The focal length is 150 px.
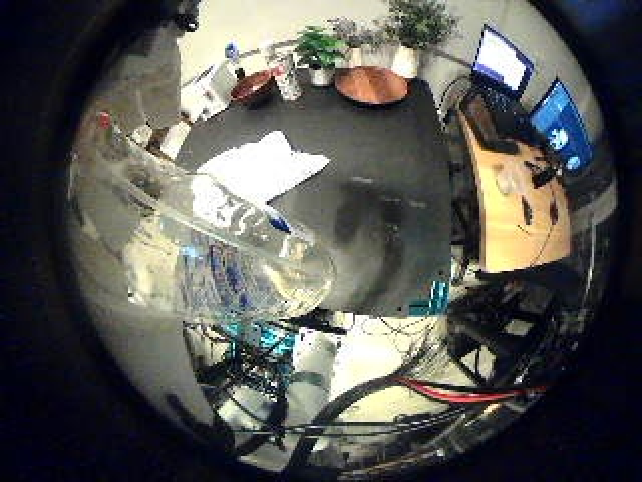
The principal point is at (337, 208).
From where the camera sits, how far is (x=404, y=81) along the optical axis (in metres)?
0.434

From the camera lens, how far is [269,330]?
1.177 feet

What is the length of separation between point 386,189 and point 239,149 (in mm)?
410

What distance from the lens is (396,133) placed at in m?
0.415

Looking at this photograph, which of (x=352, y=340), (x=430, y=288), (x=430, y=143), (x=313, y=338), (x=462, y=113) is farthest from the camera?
(x=352, y=340)

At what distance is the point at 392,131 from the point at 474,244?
1.126 meters

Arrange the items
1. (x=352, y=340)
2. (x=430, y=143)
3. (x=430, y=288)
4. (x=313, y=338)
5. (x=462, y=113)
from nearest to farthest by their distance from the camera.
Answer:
1. (x=430, y=288)
2. (x=313, y=338)
3. (x=430, y=143)
4. (x=462, y=113)
5. (x=352, y=340)

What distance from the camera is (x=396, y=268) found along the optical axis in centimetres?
31.7

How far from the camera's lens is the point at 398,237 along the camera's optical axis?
335 millimetres

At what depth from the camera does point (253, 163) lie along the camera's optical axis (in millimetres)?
363

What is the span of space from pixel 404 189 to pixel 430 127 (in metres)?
0.261

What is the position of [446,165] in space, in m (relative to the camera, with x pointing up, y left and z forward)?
(0.111, -0.310, 0.379)

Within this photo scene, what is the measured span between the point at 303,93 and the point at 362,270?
2.073ft

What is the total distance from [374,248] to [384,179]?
17.2 centimetres

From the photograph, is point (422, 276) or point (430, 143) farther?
point (430, 143)

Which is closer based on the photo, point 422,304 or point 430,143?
point 422,304

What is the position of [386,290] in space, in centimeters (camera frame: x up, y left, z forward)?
(-19.6, -10.2, 30.4)

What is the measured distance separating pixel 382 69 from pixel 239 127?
1.984ft

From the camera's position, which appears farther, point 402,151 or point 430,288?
point 402,151

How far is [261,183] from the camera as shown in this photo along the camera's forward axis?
1.186ft

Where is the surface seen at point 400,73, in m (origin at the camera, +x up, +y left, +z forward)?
(0.504, -0.230, 0.439)

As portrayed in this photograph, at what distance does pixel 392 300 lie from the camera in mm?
297

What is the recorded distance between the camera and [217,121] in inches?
19.50
